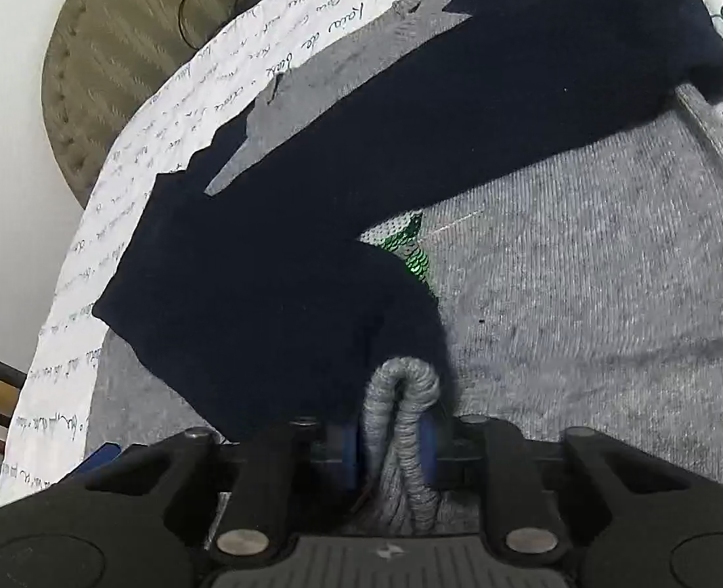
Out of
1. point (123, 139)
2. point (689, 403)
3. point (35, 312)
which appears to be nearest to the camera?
point (689, 403)

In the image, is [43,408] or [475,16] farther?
[43,408]

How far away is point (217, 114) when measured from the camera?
1.523 feet

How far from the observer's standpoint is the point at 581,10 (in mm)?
188

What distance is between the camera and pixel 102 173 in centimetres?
73.2

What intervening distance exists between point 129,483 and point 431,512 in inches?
2.73

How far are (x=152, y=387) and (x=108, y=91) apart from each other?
0.820m

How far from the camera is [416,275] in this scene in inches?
7.46

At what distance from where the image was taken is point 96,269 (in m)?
0.524

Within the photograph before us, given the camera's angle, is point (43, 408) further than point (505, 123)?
Yes

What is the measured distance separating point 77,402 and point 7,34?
84.8 centimetres

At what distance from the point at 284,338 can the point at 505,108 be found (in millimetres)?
132

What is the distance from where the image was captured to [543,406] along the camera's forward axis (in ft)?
0.435

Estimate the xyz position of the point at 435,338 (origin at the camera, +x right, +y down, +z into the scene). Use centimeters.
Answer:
(2.5, 1.5, 16.7)

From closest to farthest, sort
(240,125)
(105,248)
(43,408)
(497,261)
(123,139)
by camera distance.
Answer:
(497,261) → (240,125) → (43,408) → (105,248) → (123,139)

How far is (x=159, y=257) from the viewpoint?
319mm

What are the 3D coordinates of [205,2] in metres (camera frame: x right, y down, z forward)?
(-0.334, -0.602, 0.854)

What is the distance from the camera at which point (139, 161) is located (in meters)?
0.610

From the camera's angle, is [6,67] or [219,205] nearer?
[219,205]

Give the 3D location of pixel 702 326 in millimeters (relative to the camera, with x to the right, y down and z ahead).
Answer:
(92, 9, 109)

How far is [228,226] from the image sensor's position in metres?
0.286

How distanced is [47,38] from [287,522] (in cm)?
109.5

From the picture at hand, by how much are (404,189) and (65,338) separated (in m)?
0.468
